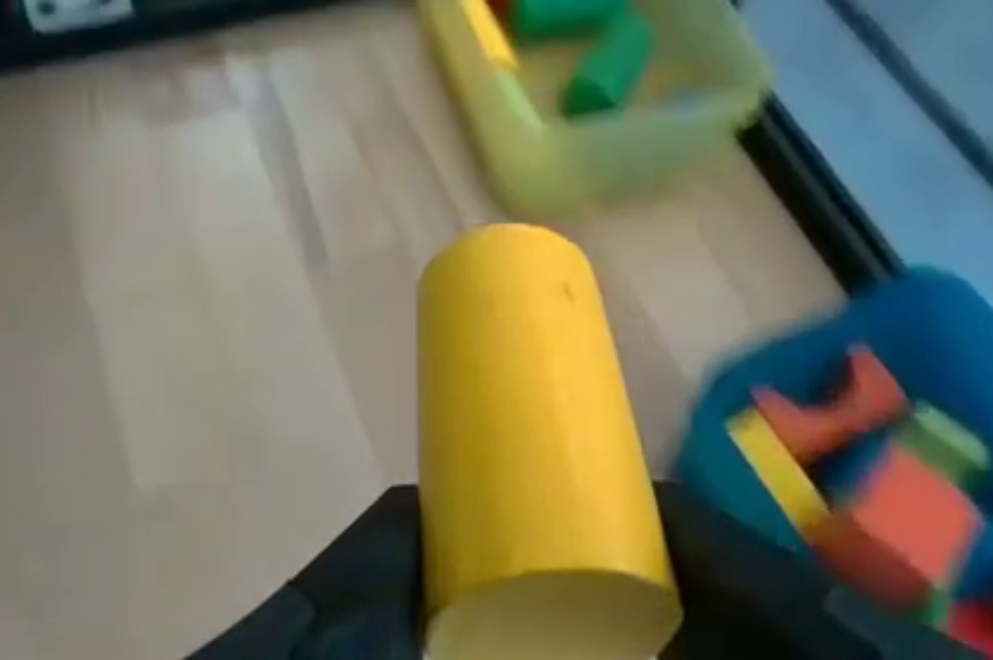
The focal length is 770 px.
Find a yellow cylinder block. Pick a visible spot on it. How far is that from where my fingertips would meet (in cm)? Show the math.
Where the fingertips would meet: at (524, 529), depth ≈ 10.9 cm
Yellow cylinder block: at (540, 452), depth ≈ 8.8 cm
Ahead = object depth - fingertip depth = 8.8 - 10.9 = -2.1 cm
Right of the fingertips ≈ 0.0 cm
Down from the fingertips ≈ -1.2 cm
Straight-line distance = sqrt(ahead^2 + right^2 + down^2) = sqrt((-2.1)^2 + 0.0^2 + (-1.2)^2) = 2.4 cm
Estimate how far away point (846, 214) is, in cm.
37.3
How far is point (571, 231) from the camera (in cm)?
37.7
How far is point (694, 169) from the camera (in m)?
0.392
